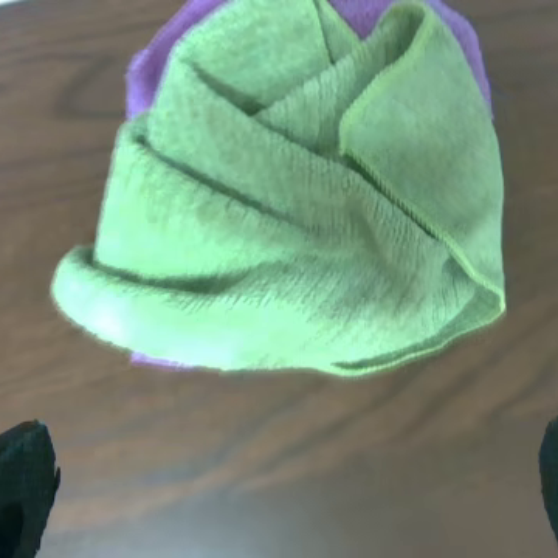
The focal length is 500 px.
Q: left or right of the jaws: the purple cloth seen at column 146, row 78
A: Left
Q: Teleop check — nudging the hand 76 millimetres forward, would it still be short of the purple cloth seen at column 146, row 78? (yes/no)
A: Yes
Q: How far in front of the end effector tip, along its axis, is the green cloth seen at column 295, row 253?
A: 14.3 centimetres
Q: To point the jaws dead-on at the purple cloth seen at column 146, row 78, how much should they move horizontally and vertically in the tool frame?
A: 7.1 centimetres to the left and 5.8 centimetres up
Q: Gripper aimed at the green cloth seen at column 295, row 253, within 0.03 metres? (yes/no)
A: Yes
